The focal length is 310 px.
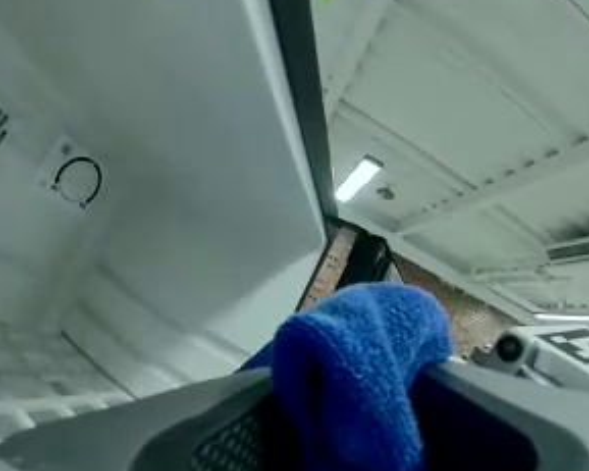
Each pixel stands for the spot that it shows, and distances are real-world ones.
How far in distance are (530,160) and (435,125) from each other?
0.847m

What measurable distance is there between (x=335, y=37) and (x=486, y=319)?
4337mm

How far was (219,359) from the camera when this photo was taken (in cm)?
23.8

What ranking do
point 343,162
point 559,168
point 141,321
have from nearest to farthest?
point 141,321 < point 559,168 < point 343,162

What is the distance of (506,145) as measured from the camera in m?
1.995

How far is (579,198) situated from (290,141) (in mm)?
2986

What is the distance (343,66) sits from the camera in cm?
203.4

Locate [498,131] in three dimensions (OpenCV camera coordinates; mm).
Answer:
(1527, -782, 1923)

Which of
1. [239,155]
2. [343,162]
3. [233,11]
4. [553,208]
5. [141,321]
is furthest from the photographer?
[343,162]

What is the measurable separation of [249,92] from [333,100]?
2656mm

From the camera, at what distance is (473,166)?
2.421m

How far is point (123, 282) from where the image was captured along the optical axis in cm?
27.1

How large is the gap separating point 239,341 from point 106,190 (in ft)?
0.623

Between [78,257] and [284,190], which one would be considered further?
[78,257]

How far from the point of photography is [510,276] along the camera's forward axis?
3401 millimetres

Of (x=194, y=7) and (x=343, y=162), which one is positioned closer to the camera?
(x=194, y=7)

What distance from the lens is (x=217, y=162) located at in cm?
17.5

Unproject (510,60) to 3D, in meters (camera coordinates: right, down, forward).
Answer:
(1.273, -1.058, 1.388)

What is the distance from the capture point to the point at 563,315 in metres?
3.421

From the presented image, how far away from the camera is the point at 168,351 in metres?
0.246

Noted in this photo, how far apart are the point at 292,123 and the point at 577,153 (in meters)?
2.474

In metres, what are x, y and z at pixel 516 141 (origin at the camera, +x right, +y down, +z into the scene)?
(1.679, -0.706, 1.897)

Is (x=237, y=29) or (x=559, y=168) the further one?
(x=559, y=168)
